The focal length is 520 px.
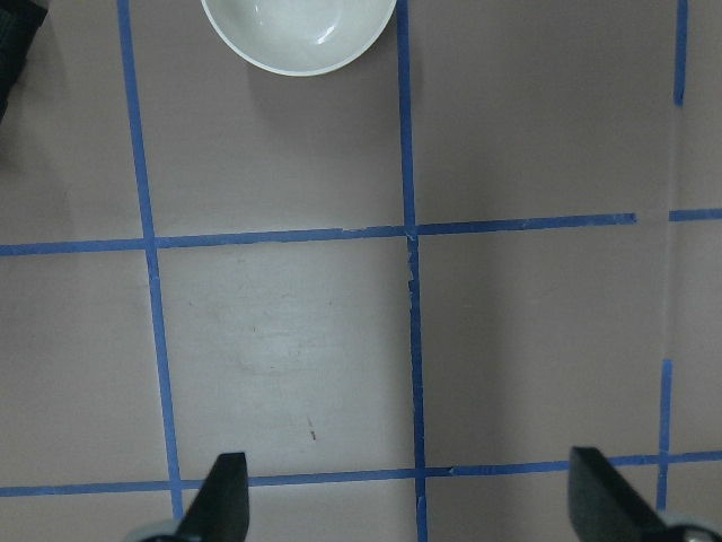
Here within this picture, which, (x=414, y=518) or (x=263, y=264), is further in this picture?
(x=414, y=518)

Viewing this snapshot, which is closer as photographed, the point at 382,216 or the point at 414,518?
the point at 382,216

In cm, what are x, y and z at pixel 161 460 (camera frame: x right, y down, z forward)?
(-19.8, 18.3, 51.2)

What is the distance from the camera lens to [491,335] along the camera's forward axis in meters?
0.49

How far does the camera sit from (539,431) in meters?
0.51

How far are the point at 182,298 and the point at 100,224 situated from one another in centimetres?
9.9

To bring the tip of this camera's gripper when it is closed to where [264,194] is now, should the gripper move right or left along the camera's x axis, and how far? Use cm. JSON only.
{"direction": "left", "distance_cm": 10.2}

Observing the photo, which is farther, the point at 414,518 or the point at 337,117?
the point at 414,518

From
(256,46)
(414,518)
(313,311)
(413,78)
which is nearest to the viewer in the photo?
(256,46)

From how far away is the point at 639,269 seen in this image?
486 mm

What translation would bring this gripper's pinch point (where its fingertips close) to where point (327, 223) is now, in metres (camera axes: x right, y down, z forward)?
(-0.046, -0.103, 0.317)

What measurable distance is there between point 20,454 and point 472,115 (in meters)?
0.54

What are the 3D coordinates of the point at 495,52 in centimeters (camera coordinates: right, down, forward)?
(11.5, -19.2, 45.6)

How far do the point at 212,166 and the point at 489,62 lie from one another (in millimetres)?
261

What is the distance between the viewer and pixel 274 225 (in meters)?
0.48

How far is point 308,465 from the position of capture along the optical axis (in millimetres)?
514

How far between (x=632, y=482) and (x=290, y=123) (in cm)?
47.9

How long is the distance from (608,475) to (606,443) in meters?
0.44

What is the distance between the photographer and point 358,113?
0.46m

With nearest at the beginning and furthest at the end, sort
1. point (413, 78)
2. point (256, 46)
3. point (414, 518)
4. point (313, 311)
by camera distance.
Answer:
point (256, 46) → point (413, 78) → point (313, 311) → point (414, 518)

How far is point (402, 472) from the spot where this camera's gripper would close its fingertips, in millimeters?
382

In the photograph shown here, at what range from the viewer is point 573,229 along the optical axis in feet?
1.57

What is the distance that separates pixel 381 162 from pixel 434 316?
15.1cm

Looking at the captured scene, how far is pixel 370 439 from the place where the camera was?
0.51 m

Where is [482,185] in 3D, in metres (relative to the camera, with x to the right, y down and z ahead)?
(0.107, -0.079, 0.473)

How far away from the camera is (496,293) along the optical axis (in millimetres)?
488

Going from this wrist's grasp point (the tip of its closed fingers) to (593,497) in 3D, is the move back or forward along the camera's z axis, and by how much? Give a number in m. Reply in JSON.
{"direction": "back", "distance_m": 0.032}
